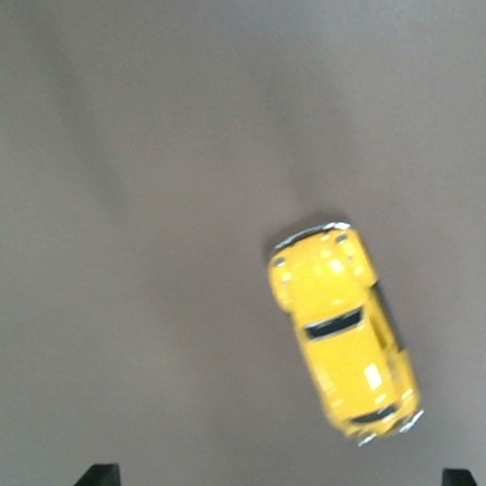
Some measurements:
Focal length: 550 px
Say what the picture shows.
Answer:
A yellow toy car sits on a plain grey-brown surface, seen from above, with two dark gripper tips at the bottom edge.
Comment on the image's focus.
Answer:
Slightly blurry and soft
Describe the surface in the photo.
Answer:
A plain, smooth, grey-brown surface
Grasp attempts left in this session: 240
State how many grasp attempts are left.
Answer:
240 grasp attempts
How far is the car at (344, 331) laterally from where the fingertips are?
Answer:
Right 22 mm.
